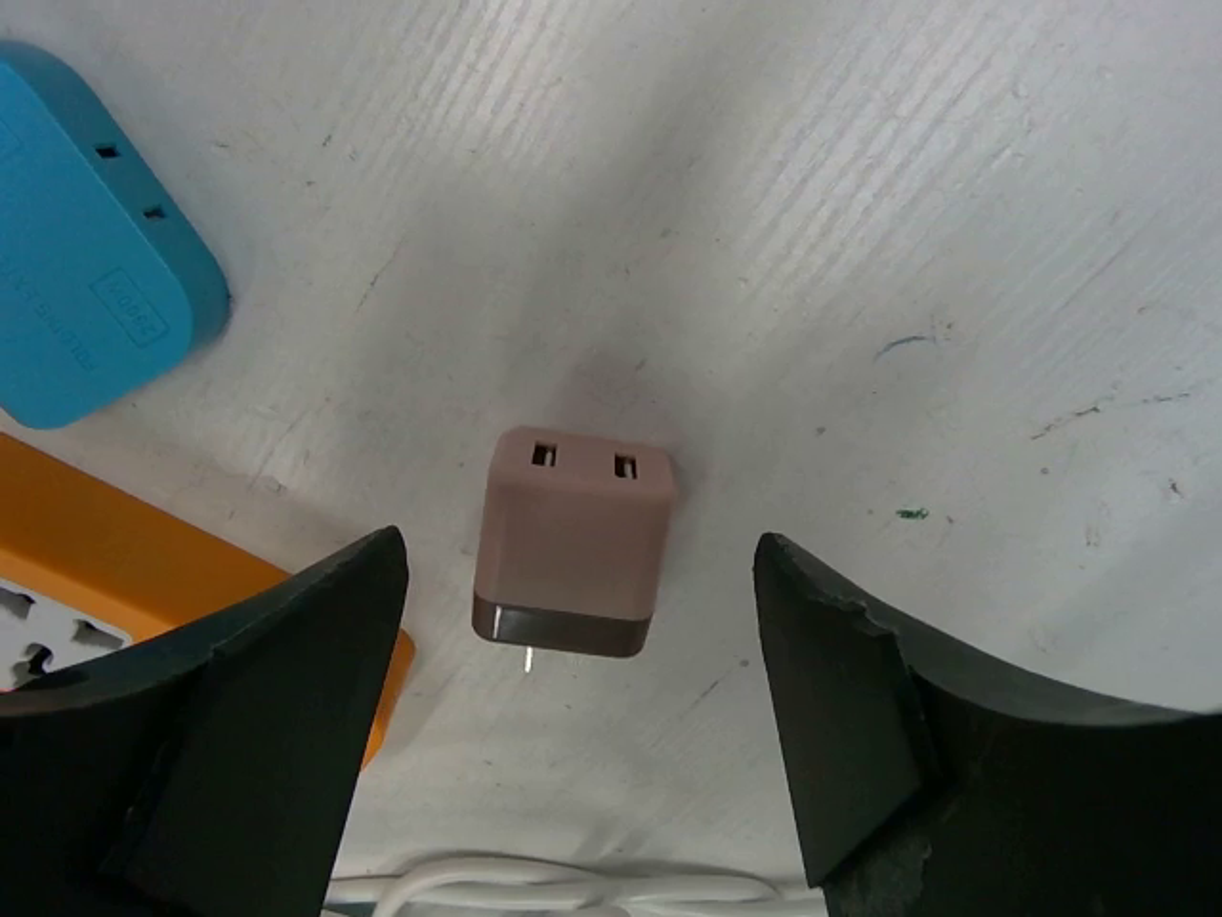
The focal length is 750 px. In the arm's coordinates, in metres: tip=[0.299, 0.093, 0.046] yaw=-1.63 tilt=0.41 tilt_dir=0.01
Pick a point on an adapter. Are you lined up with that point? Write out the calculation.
Adapter: at (579, 507)
Spot straight below the gripper: (583, 528)
Gap right in the image ≈ 0.000 m
Gap up in the image ≈ 0.005 m
Image right, in the arm's axes = (cos(yaw), sin(yaw)) = (cos(-1.63), sin(-1.63)) = (-0.059, -0.998)
Image up, in the arm's axes = (-sin(yaw), cos(yaw)) = (0.998, -0.059)
Move = gap right × image right + gap up × image up = 0.000 × (-0.059, -0.998) + 0.005 × (0.998, -0.059) = (0.005, 0.000) m
New position = tip + move = (0.299, 0.093) + (0.005, 0.000) = (0.304, 0.093) m
Distance to move = √(0.005² + 0.000²) = 0.005 m
Lined up (within 0.02 m)? 0.005 < 0.02, so yes
